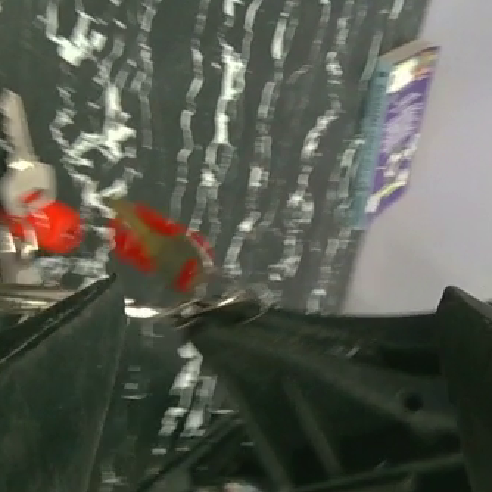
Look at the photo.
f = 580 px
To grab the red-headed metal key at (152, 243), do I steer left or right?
left
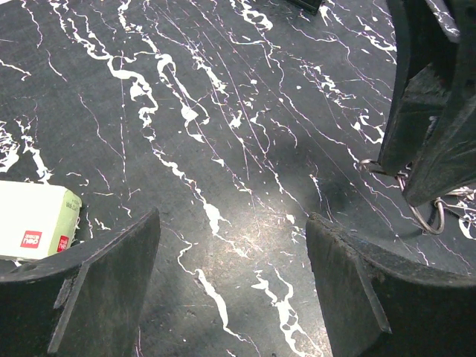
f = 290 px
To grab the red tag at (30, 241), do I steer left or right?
left
